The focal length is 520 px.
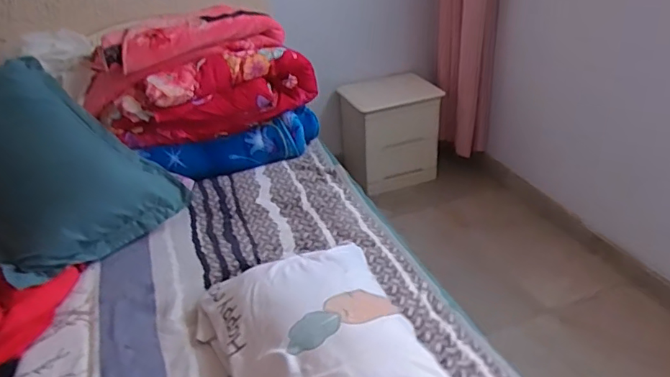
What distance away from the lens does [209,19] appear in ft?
5.411

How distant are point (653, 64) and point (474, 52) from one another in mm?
704

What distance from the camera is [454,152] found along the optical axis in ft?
8.671

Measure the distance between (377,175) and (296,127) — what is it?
79.7cm

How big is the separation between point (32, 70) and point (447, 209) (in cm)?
183.4

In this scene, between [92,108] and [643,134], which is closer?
[92,108]

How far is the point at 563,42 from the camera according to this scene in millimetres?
2097

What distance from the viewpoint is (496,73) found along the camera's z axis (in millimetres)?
2384

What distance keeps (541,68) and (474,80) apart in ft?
1.031

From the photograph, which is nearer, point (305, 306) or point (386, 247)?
point (305, 306)

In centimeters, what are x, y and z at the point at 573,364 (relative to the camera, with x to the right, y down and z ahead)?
(71.8, 53.1, 158.0)

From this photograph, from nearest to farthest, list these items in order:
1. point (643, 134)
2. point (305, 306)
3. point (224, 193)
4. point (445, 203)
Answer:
point (305, 306)
point (224, 193)
point (643, 134)
point (445, 203)

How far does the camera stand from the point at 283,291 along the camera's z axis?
1.042 metres

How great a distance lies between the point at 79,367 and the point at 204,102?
867 millimetres

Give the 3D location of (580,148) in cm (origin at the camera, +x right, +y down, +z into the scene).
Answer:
(102.2, -16.6, 219.6)

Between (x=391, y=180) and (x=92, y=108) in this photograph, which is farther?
(x=391, y=180)

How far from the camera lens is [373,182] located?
244.2 cm

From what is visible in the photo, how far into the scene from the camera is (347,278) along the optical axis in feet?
3.551

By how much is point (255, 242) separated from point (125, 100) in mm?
622

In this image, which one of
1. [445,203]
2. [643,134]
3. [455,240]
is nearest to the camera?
[643,134]

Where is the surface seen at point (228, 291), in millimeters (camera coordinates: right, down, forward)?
(-229, 222, 1114)

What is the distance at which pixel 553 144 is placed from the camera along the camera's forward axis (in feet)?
7.464

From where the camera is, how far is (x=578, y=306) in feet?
6.501
